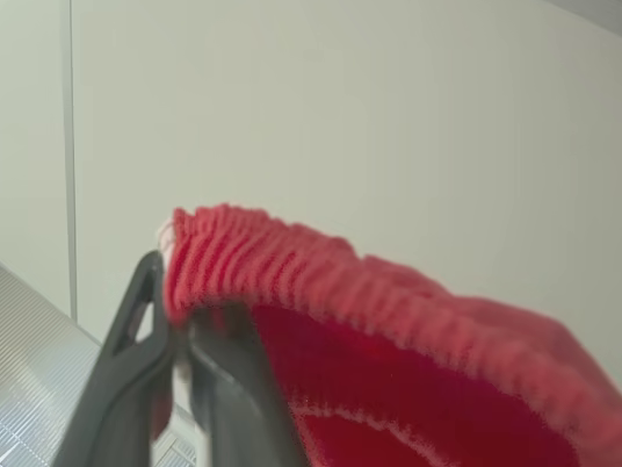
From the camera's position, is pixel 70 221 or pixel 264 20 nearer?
pixel 264 20

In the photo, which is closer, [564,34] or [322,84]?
[564,34]

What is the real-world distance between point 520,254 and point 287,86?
24.0cm

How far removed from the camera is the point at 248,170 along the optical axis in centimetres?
59.4

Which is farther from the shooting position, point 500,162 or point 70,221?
point 70,221

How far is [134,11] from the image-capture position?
0.53 m

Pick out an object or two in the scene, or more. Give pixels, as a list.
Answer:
- ribbed waistband (315,274)

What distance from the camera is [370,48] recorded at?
0.46m

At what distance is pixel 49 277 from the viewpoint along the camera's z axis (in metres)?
0.92

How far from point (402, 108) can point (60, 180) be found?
1.629ft

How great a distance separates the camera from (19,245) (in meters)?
0.91

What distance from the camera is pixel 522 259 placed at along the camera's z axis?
53.2cm

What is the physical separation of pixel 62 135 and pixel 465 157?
19.32 inches

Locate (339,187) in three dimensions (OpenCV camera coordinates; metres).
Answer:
(0.025, -0.044, 0.562)

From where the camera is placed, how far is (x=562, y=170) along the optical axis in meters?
0.47

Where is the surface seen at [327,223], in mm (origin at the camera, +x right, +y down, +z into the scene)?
(15, -10, 595)

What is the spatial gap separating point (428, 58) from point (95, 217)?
0.52 metres

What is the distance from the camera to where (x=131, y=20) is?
0.53 metres
